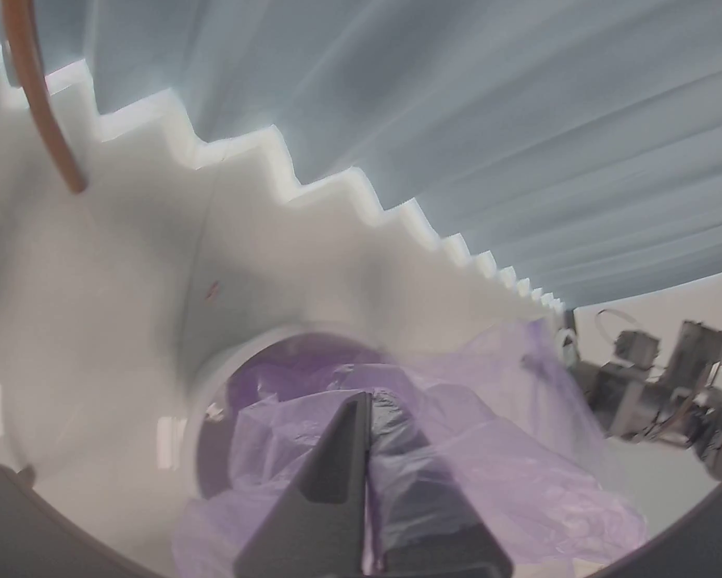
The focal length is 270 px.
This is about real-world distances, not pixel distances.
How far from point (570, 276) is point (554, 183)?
79.5 centimetres

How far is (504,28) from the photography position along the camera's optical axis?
7.28 inches

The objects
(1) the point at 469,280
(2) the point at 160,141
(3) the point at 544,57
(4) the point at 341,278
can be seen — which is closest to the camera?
(3) the point at 544,57

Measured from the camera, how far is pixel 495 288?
0.974 meters

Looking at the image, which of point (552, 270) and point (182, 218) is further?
point (552, 270)

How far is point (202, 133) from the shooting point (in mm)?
351

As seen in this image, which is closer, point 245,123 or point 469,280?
point 245,123

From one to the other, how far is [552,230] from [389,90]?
624mm

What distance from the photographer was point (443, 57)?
0.788 feet

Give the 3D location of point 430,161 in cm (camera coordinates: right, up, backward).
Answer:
(13.6, 24.6, -47.4)

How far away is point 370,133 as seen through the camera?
358mm

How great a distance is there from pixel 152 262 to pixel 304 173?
30.0 cm

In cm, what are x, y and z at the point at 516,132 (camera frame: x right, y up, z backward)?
(25.7, 25.1, -35.5)

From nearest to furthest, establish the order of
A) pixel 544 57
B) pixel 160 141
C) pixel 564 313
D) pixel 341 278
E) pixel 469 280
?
pixel 544 57
pixel 160 141
pixel 341 278
pixel 469 280
pixel 564 313

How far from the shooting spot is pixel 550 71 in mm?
262

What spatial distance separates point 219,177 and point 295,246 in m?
0.188

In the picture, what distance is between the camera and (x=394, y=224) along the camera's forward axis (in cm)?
68.2

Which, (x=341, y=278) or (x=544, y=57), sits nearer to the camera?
(x=544, y=57)

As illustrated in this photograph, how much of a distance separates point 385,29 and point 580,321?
2.121m

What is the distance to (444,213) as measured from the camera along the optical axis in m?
0.655

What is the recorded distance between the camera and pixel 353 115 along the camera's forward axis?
0.354 metres

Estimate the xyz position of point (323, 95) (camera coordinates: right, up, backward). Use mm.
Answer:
(-61, 300, -353)

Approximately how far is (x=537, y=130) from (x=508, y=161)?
0.133 meters
